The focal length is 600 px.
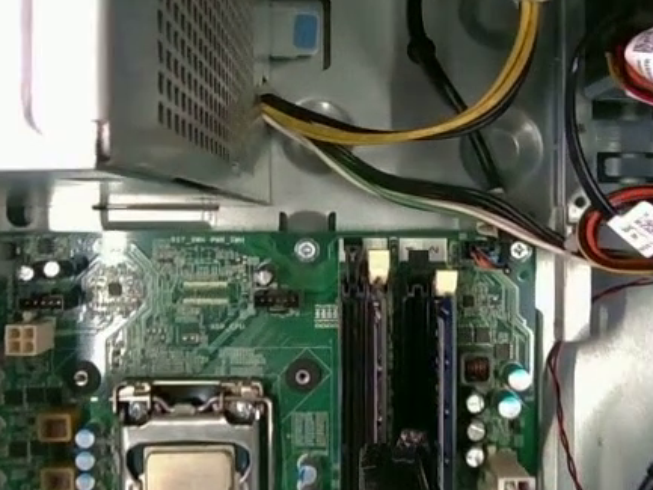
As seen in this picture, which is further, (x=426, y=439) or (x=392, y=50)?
(x=392, y=50)

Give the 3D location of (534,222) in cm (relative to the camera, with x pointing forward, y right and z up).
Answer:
(19.4, 6.9, 0.7)

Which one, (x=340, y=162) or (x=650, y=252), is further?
(x=340, y=162)

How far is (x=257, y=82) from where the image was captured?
179mm

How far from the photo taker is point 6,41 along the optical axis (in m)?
0.06

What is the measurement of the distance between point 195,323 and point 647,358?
16.7 centimetres

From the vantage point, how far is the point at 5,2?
2.42 inches

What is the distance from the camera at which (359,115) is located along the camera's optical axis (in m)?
0.21

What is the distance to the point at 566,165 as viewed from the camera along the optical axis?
0.21 m

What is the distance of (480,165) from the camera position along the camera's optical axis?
213 millimetres

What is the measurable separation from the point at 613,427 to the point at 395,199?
0.398 ft

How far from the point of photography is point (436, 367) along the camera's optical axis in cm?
19.0

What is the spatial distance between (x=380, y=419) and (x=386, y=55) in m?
0.13

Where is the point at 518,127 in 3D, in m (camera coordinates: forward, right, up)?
(0.212, 0.069, 0.043)

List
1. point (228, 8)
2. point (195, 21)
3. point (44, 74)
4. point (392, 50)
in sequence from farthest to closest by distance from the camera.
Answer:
1. point (392, 50)
2. point (228, 8)
3. point (195, 21)
4. point (44, 74)

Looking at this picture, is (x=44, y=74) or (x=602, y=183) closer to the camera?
(x=44, y=74)

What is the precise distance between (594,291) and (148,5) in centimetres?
19.1

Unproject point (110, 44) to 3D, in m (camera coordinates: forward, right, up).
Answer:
(0.063, -0.023, 0.021)

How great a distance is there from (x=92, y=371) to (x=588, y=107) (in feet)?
0.64

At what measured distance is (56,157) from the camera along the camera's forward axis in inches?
2.45

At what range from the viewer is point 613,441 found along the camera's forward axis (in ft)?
0.72

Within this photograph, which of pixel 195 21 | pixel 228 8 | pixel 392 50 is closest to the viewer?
pixel 195 21

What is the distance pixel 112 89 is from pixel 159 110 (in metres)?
0.02
